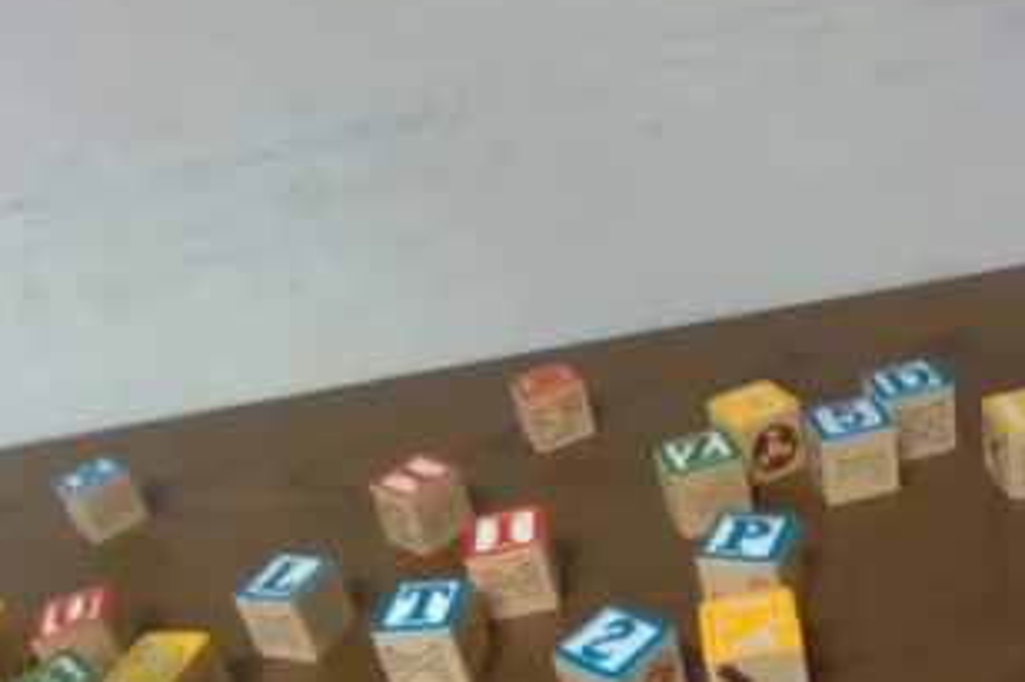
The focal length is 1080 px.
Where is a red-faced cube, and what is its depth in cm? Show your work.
Position in the image: (510, 560)
Edge pixels: (500, 515), (520, 613)
Apparent span = √((520 − 500)² + (613 − 515)²) = 100 px
True span ≈ 3.8 cm
Distance from the camera = focal length × true span / apparent span = 1080 × 3.8 / 100 = 41.0 cm
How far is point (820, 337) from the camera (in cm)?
56.4
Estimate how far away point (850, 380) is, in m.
0.517
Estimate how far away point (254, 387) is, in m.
0.658
